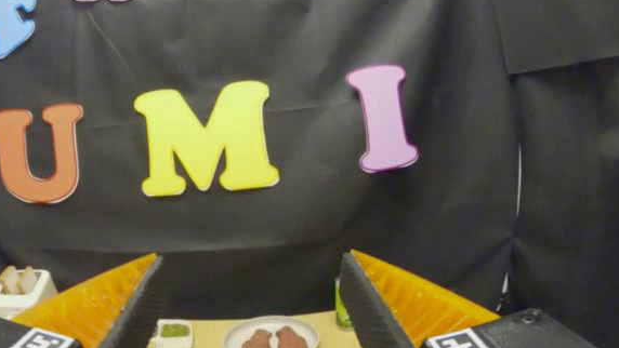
depth margin the spot at pixel [513, 28] over the spot at pixel [11, 205] (m)	0.163
the spot at pixel [254, 102] z-depth (m)	0.856
depth of the spot at pixel [117, 241] (m)	0.797
the spot at pixel [259, 254] camera range (m)	0.881
straight-line distance the spot at pixel [11, 205] to the spot at pixel [259, 254] (m)	0.706
measured depth of the spot at pixel [94, 66] (m)	0.739
the spot at pixel [117, 241] / the spot at pixel [94, 66] distance (m)	0.532
